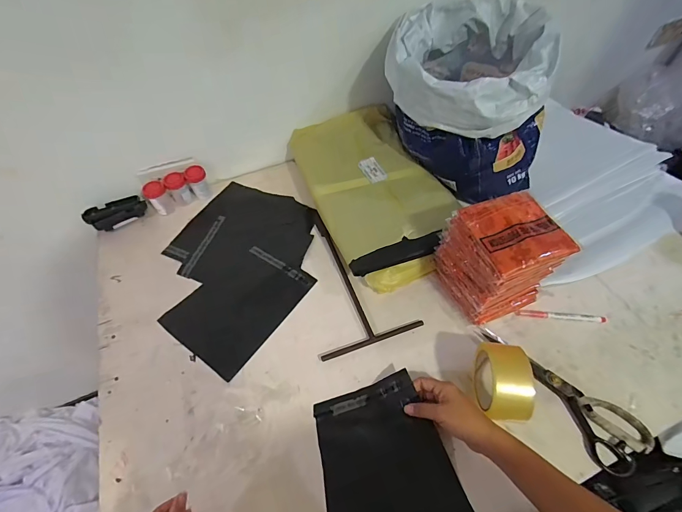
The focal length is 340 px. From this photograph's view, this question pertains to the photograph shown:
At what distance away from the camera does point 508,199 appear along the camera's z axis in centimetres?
53.0

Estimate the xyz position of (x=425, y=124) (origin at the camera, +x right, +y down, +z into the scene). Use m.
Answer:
(0.156, -0.244, 0.637)

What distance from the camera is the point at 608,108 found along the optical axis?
1157 millimetres

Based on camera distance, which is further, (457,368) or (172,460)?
(457,368)

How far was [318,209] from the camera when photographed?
693 millimetres

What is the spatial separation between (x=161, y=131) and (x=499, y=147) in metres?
0.695

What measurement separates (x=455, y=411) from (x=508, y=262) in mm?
211

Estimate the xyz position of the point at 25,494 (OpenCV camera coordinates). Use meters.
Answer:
(-0.987, 0.746, 1.073)

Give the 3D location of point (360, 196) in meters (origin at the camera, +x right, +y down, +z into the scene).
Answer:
(0.041, -0.122, 0.699)

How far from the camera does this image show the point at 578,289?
61.7cm

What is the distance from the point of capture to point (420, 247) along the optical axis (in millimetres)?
616

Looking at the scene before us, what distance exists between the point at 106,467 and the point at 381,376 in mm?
408

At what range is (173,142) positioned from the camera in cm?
75.9

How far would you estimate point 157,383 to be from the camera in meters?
0.549

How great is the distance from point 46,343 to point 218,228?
3.304 ft

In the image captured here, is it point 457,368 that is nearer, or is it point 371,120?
point 457,368

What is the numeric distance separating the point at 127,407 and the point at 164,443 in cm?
9.1

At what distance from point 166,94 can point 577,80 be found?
1.242 m

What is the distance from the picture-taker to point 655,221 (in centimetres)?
72.5

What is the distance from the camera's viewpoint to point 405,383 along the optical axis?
522 millimetres

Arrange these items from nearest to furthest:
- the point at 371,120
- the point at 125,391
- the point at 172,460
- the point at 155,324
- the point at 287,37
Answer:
the point at 172,460 < the point at 125,391 < the point at 155,324 < the point at 287,37 < the point at 371,120

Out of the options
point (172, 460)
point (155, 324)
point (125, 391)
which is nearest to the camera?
point (172, 460)

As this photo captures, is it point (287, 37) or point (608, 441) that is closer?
point (608, 441)
